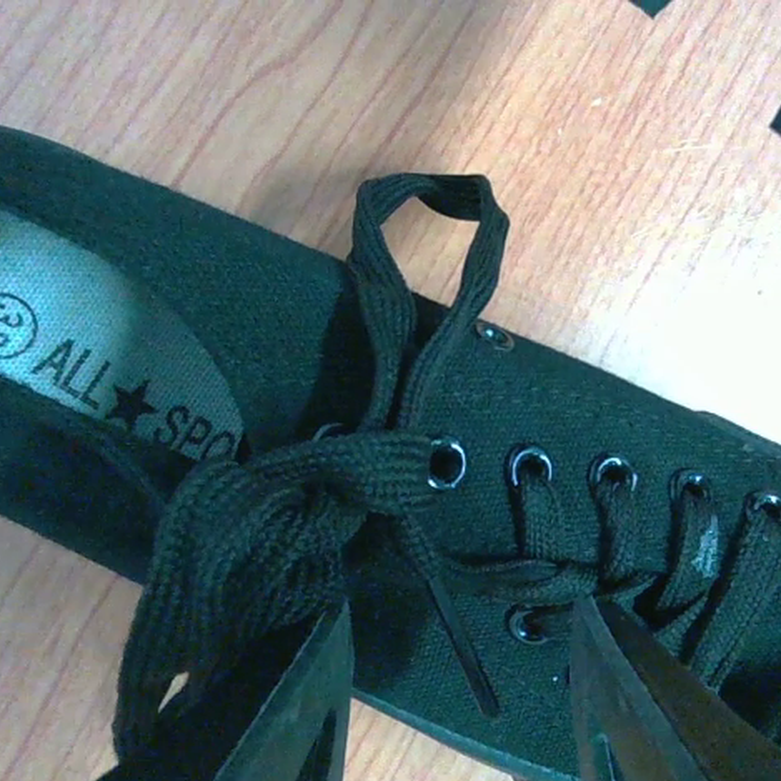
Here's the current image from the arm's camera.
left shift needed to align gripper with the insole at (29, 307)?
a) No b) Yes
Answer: b) Yes
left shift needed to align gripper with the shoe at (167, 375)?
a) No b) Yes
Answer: b) Yes
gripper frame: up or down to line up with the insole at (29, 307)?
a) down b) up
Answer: b) up
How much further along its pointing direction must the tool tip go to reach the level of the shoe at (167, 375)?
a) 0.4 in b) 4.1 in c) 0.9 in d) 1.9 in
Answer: d) 1.9 in
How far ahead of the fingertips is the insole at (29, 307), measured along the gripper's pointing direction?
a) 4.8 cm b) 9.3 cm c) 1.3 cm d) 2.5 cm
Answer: a) 4.8 cm
